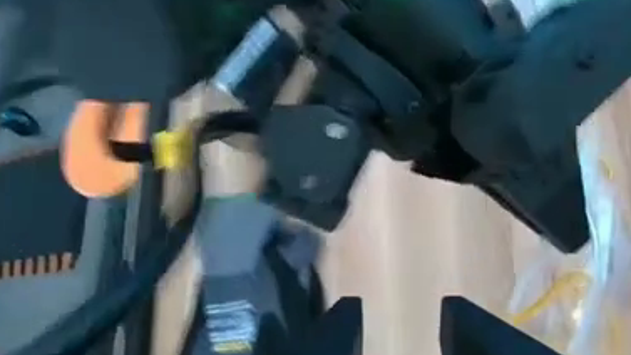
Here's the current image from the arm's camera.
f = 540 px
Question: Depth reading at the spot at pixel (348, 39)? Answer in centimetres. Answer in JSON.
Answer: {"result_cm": 18.9}

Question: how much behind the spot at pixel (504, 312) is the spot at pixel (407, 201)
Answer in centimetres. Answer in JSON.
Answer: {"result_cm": 6.2}

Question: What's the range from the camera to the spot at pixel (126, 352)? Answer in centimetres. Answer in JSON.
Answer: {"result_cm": 46.4}

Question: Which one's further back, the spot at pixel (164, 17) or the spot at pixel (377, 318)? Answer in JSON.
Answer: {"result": "spot at pixel (377, 318)"}

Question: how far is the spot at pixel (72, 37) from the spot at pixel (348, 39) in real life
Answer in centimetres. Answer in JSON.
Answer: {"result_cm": 8.4}

